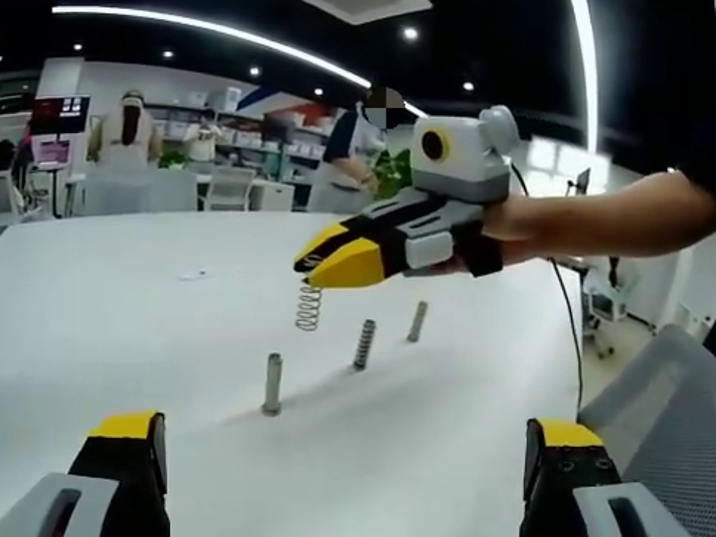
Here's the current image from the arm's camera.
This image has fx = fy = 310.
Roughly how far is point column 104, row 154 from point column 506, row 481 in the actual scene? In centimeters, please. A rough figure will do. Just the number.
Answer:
273
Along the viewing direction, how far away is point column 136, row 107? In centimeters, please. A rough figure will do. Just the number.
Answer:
163
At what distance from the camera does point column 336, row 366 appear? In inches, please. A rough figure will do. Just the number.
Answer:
13
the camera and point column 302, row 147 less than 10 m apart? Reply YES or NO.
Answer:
YES
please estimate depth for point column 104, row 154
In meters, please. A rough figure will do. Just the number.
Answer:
1.67
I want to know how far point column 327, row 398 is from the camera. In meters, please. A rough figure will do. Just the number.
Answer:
0.28
